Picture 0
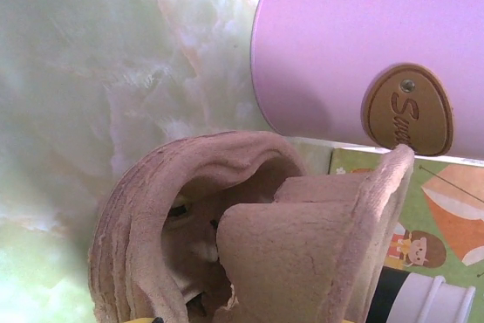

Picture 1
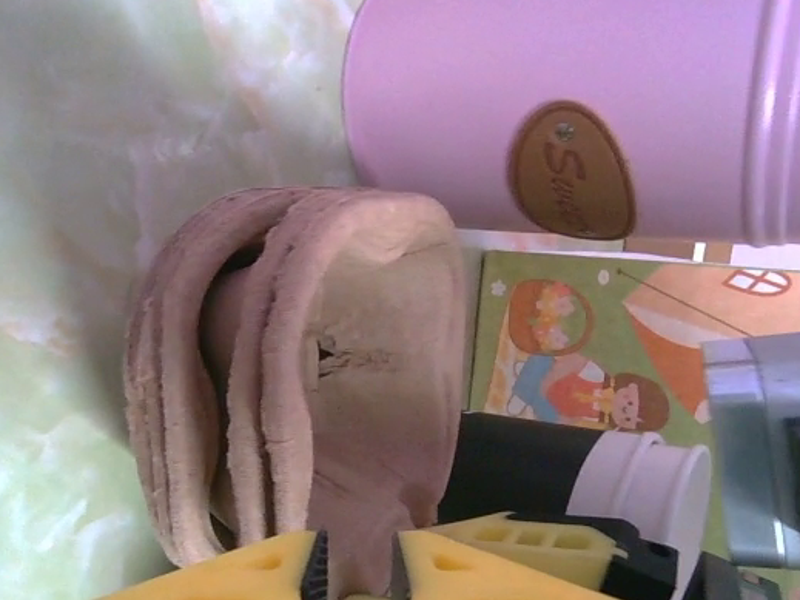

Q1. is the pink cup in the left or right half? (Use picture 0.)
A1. Right

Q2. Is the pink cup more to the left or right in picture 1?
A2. Right

